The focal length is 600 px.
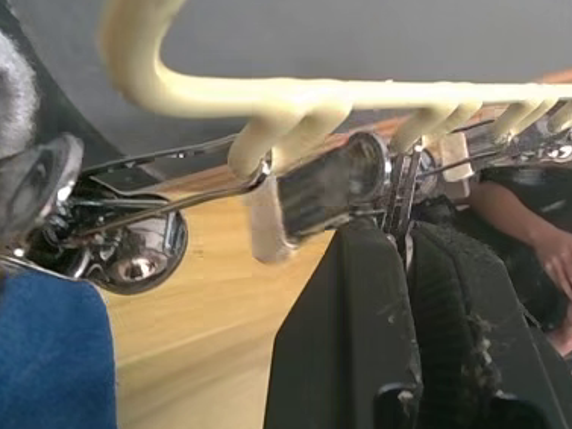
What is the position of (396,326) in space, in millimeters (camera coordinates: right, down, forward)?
(13, 13, 67)

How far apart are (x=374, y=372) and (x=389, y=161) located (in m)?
0.046

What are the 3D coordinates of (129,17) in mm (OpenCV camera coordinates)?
(-19, -24, 76)

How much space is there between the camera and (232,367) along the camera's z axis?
0.433m

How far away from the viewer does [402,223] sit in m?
0.094

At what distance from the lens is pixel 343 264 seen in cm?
7.7

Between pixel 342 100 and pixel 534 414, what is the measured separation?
4.8 centimetres

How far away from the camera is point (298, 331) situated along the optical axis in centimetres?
7.2

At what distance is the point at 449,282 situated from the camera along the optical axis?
2.93 inches

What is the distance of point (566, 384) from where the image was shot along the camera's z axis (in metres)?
0.065

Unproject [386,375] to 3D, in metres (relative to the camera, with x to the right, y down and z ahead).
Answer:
(0.011, 0.017, 0.062)

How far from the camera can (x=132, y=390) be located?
14.37 inches

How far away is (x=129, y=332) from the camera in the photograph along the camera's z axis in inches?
14.84

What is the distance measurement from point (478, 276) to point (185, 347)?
13.94 inches

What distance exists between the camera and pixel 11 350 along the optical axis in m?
0.311
